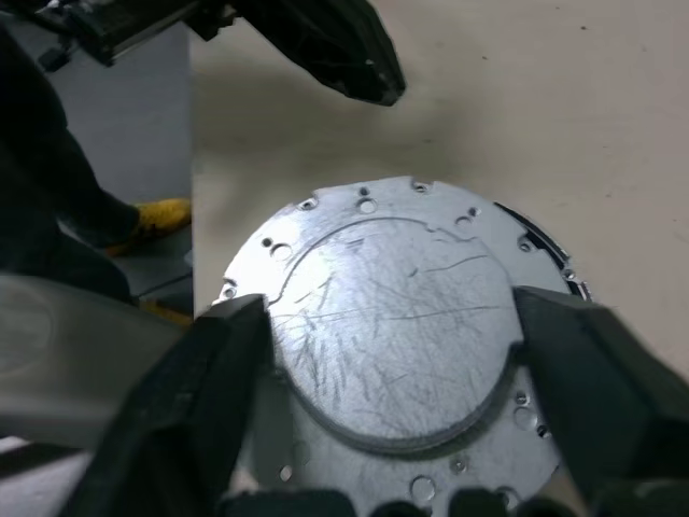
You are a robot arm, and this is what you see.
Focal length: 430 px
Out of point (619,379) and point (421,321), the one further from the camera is point (421,321).
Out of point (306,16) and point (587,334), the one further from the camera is point (306,16).
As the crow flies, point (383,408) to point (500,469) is 1.0 inches.
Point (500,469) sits 3.2 inches from the camera.
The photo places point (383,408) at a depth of 3.4 inches.
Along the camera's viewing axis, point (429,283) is 3.9 inches out.
